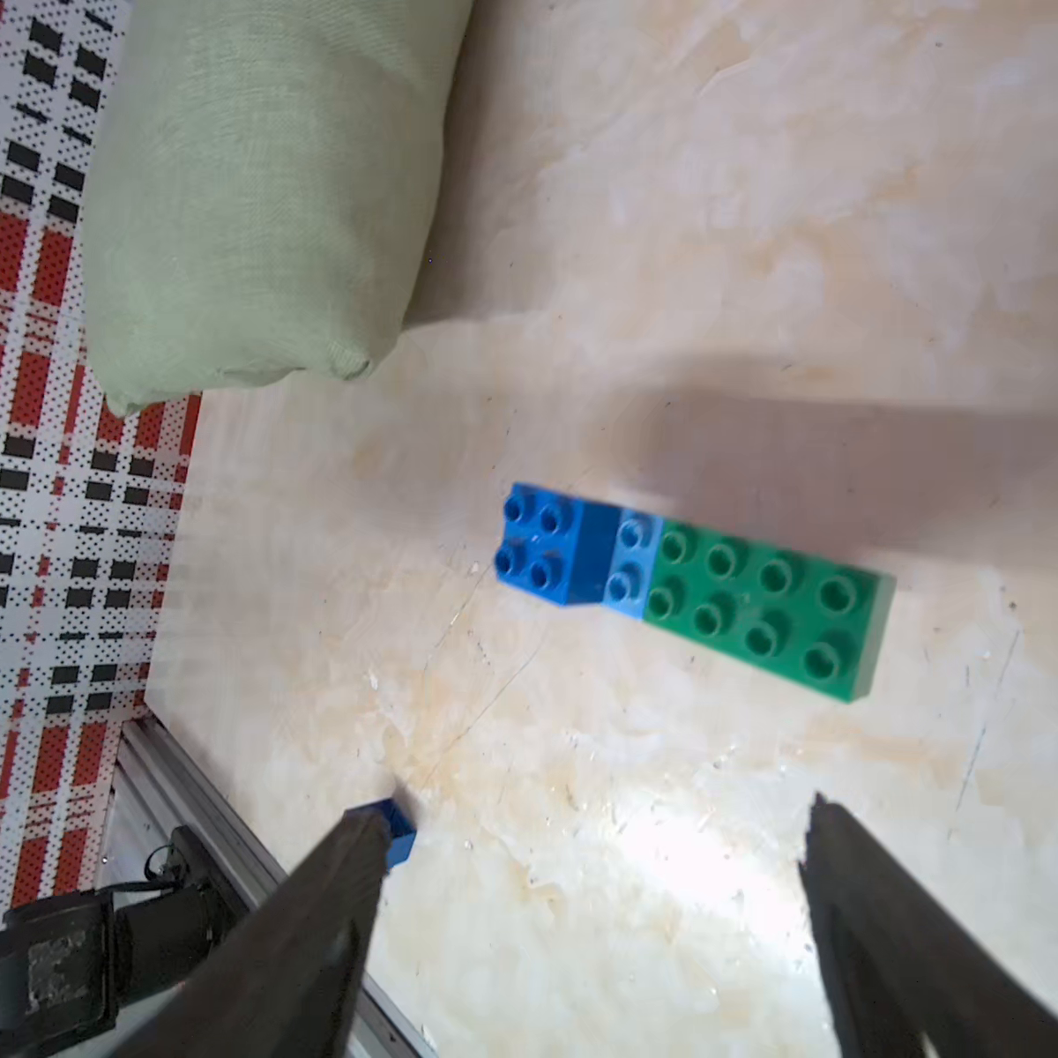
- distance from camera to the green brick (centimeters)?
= 16.1
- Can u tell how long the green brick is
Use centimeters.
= 6.5
